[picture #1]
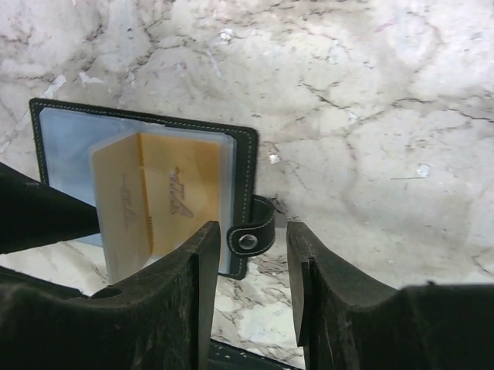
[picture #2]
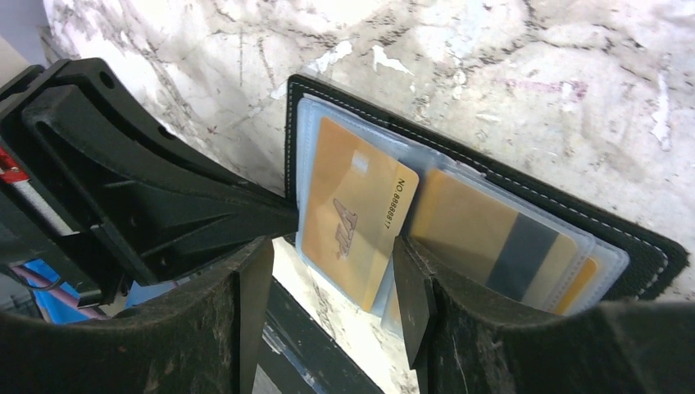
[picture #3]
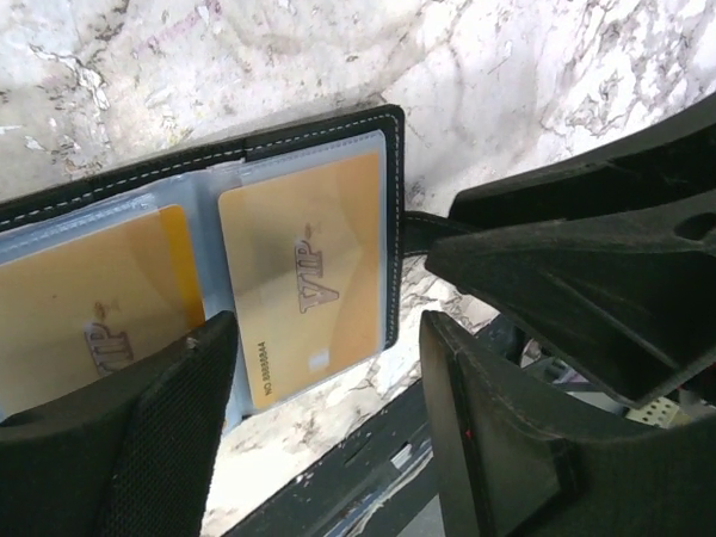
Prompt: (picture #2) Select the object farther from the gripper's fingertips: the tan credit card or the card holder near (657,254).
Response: The card holder.

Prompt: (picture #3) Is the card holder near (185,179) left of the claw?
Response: Yep.

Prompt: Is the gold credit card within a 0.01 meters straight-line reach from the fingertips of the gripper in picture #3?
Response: Nope.

